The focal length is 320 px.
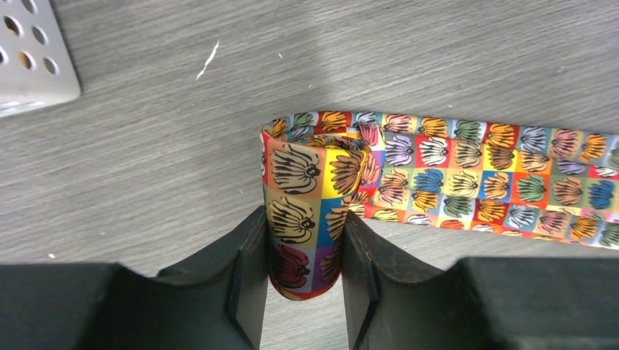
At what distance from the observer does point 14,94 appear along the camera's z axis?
0.136 metres

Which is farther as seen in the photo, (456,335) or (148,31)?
(148,31)

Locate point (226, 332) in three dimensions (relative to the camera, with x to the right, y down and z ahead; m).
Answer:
(-0.018, 0.035, 0.070)

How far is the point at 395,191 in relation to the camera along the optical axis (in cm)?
19.5

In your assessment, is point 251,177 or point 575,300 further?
point 251,177

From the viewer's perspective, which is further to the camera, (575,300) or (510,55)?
(510,55)

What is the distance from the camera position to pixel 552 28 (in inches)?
7.49

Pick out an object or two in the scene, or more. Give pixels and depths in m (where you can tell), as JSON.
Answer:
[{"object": "tie", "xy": [452, 175]}, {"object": "table", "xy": [146, 168], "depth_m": 0.193}]

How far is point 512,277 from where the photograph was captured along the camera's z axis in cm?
3.3

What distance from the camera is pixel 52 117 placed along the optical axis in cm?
18.4

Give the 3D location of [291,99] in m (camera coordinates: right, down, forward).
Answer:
(-0.011, -0.046, 0.190)

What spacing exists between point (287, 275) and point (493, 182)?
0.147m

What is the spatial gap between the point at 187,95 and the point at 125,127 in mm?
42

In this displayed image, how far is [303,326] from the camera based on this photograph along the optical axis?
219 millimetres

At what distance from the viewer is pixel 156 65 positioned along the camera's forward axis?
0.598 ft

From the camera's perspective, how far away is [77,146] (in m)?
0.188

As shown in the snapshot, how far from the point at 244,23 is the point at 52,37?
0.329ft

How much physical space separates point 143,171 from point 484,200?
0.699 ft
